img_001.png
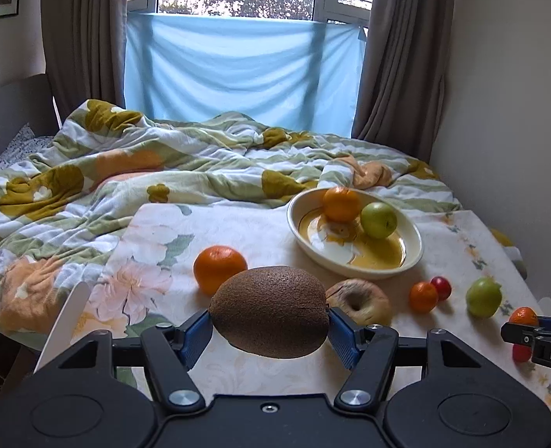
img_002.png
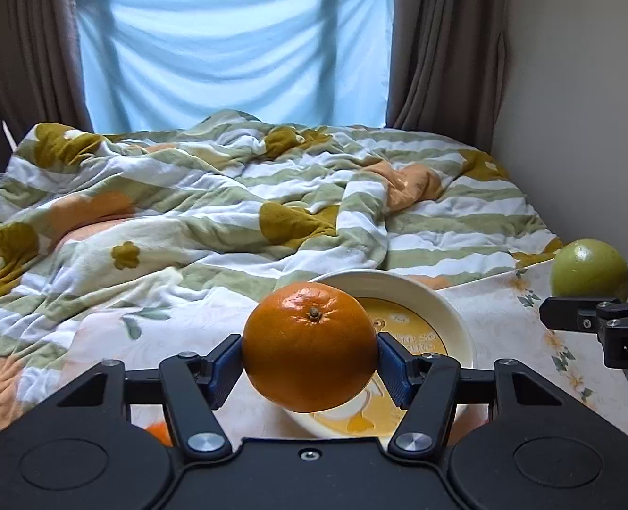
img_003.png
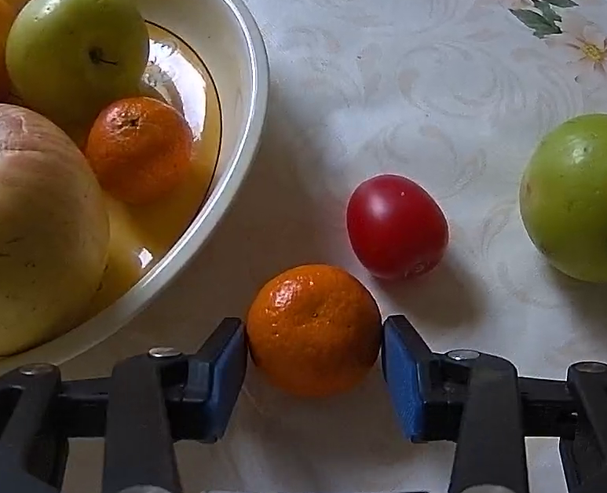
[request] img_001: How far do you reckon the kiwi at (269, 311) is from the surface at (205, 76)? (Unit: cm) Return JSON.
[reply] {"answer_cm": 157.0}
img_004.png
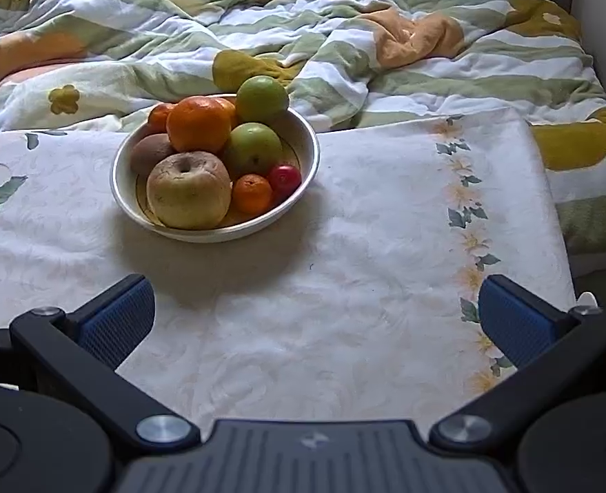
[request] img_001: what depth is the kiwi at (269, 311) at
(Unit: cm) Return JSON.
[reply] {"answer_cm": 11.9}
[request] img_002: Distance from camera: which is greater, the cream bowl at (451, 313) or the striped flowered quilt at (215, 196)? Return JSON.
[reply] {"answer": "striped flowered quilt"}
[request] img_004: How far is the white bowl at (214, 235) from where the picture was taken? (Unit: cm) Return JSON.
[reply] {"answer_cm": 40.8}
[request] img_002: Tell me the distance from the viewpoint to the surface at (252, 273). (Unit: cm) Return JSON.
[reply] {"answer_cm": 67.5}
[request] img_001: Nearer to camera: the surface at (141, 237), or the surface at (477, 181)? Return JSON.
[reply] {"answer": "surface at (141, 237)"}
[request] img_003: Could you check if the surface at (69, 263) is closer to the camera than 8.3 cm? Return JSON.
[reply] {"answer": false}
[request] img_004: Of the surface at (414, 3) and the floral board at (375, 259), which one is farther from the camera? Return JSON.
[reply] {"answer": "surface at (414, 3)"}
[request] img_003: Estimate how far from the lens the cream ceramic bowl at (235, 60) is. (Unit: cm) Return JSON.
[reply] {"answer_cm": 19.9}
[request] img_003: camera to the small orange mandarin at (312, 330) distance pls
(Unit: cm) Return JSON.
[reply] {"answer_cm": 14.2}
